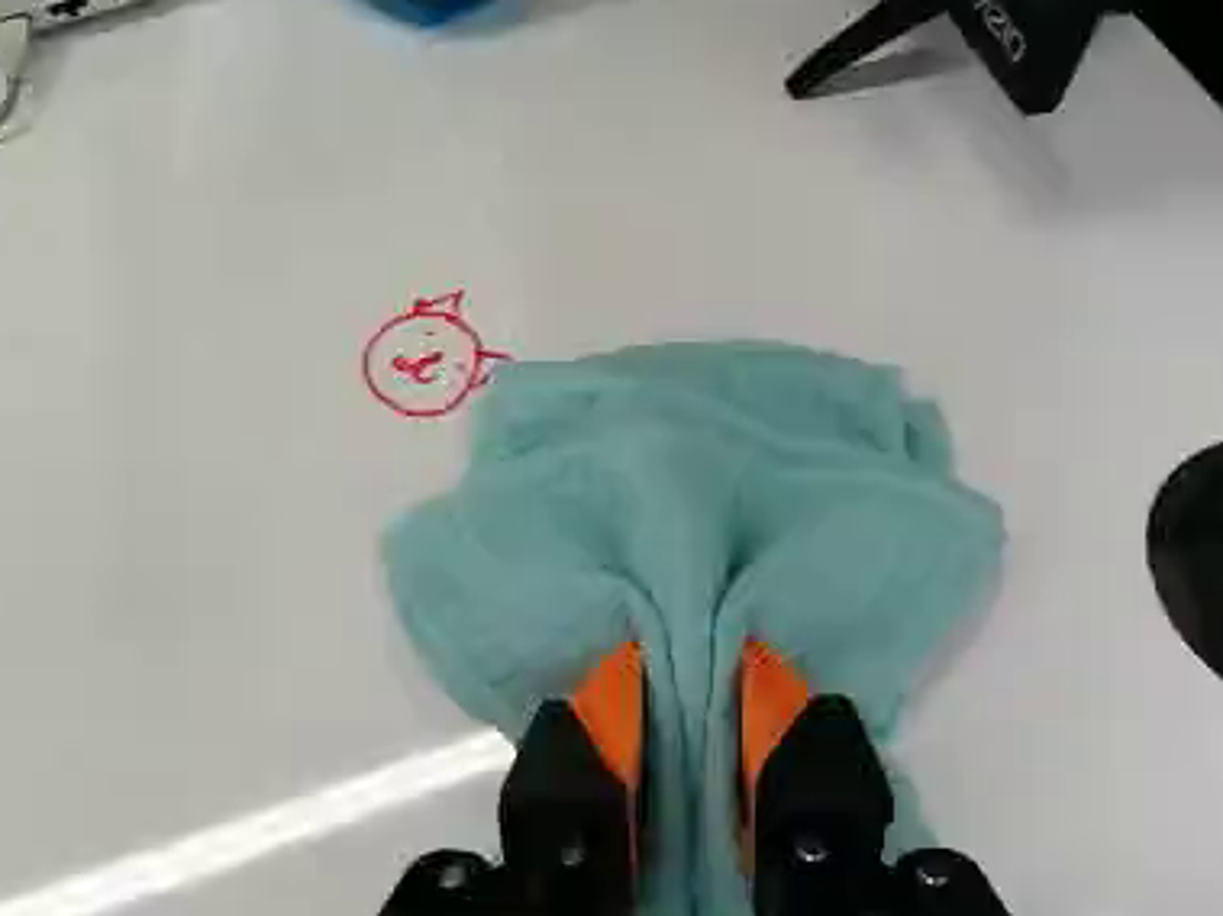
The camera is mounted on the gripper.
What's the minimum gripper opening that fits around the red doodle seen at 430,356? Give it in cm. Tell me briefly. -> It's about 4.1 cm across.
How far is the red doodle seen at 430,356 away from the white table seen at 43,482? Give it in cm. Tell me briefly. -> roughly 12.8 cm
